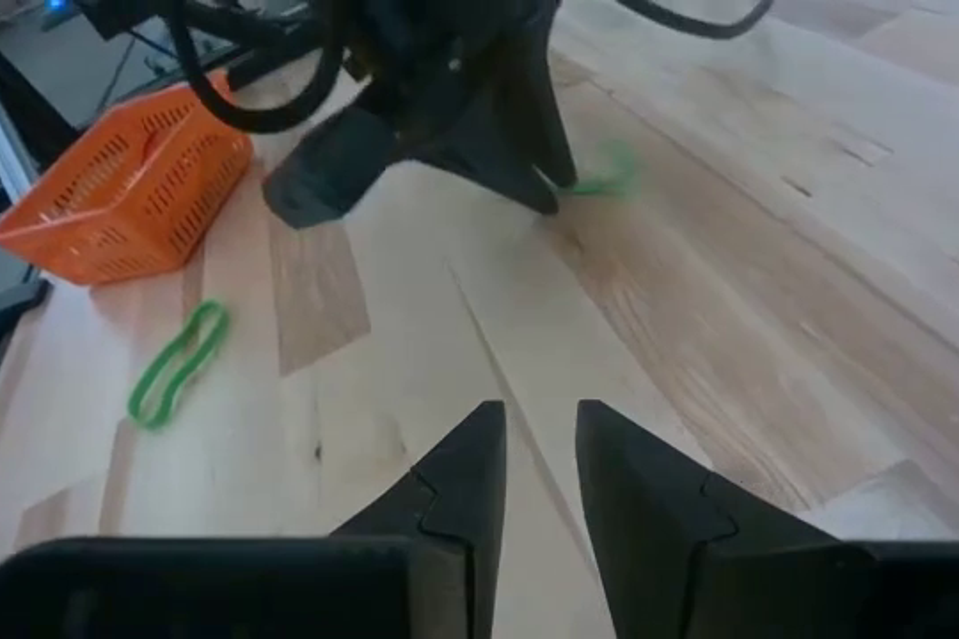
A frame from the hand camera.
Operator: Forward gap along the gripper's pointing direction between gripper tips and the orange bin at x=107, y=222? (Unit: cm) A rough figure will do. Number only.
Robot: 21
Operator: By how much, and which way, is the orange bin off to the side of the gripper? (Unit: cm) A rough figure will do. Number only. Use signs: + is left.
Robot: 22
